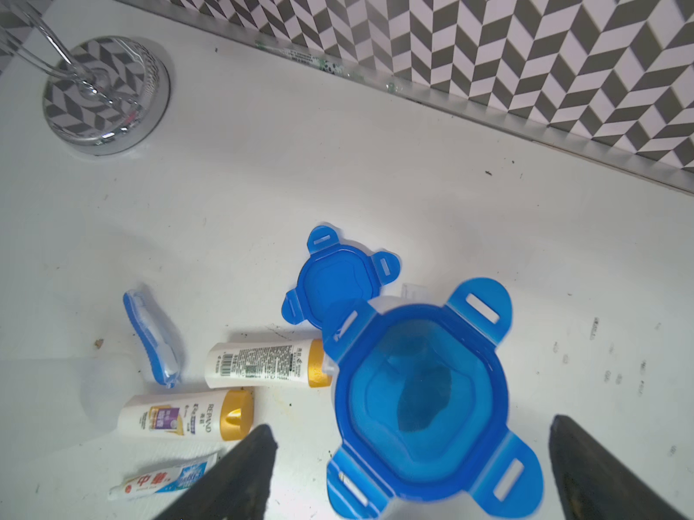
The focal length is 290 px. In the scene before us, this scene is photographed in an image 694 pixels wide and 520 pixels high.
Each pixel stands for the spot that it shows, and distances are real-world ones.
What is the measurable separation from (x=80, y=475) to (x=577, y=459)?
0.435 metres

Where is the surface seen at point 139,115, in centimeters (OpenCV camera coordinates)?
(-24.7, -16.4, 41.2)

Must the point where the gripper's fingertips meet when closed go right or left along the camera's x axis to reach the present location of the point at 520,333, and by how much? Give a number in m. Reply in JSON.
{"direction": "right", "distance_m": 0.155}

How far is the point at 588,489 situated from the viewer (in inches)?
2.32

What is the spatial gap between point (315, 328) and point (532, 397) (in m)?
0.221

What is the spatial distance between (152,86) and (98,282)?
23.1 centimetres

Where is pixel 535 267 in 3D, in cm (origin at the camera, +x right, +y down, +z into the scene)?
(19.5, 0.7, 27.3)

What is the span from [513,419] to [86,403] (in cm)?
42.9

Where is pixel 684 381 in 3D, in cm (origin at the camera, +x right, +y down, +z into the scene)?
(31.5, 10.6, 21.8)

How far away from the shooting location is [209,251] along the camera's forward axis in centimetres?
35.6

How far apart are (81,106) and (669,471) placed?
0.723m

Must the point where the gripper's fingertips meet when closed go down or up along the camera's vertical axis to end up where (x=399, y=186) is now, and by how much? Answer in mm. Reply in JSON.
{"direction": "up", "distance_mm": 132}

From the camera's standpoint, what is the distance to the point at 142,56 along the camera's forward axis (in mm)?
428

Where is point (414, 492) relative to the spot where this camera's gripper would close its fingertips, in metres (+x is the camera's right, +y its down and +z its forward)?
(0.015, 0.047, 0.037)

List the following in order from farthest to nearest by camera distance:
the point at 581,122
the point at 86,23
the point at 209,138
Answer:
the point at 86,23 > the point at 209,138 > the point at 581,122

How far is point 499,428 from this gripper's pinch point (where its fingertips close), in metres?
0.073

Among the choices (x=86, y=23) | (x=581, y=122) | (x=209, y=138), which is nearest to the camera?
(x=581, y=122)

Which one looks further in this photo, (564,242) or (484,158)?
(484,158)

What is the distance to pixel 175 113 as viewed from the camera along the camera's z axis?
0.417m

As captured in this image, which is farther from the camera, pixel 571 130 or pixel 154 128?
pixel 154 128

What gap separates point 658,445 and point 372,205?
346mm

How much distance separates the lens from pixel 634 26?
19.9cm

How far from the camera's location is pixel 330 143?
1.181 ft

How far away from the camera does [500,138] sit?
12.48 inches

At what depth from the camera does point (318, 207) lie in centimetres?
34.2

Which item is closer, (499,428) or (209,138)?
(499,428)

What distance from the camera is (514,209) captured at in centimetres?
29.3
